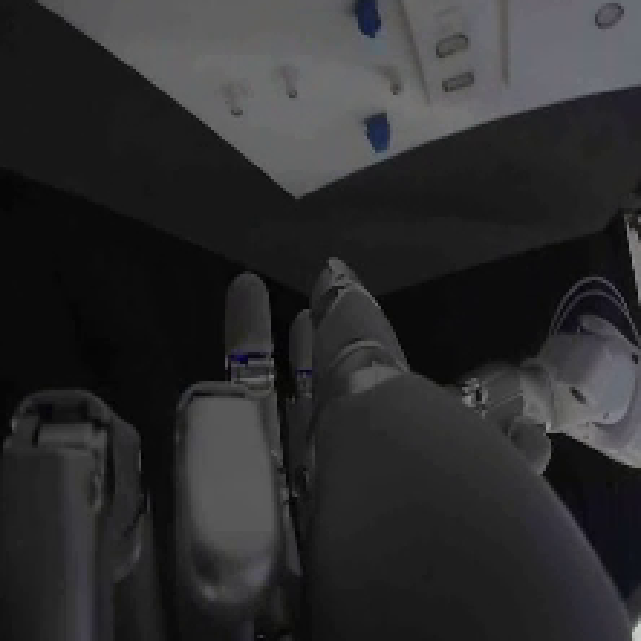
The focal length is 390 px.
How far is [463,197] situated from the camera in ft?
1.574

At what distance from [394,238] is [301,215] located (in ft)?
0.558

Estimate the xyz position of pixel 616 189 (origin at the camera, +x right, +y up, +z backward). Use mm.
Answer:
(443, 182, -479)

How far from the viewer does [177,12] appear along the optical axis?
201 mm

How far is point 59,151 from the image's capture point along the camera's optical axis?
266 mm

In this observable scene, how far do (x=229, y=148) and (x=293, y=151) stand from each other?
0.056 metres

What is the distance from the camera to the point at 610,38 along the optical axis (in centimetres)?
22.4

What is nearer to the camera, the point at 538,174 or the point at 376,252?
the point at 538,174

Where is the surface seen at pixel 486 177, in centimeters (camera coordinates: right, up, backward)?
(19.6, 14.5, -43.8)

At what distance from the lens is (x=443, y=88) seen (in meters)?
0.285

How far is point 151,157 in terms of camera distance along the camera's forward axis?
308 millimetres

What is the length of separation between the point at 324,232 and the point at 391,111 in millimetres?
203

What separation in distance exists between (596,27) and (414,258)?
0.445 meters

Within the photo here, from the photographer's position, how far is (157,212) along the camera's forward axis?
38.1 centimetres

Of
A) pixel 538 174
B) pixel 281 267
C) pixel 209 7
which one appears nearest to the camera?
pixel 209 7

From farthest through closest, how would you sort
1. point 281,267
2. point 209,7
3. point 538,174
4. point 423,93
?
point 281,267, point 538,174, point 423,93, point 209,7

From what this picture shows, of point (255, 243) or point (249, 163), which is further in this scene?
point (255, 243)

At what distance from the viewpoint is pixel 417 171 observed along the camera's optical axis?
1.351 feet

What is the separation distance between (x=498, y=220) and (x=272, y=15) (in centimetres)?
45.7

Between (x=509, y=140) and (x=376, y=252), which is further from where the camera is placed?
(x=376, y=252)

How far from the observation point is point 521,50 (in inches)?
9.83

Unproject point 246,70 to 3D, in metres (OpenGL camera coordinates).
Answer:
(-0.053, 0.139, -0.253)

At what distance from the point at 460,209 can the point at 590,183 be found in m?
0.199
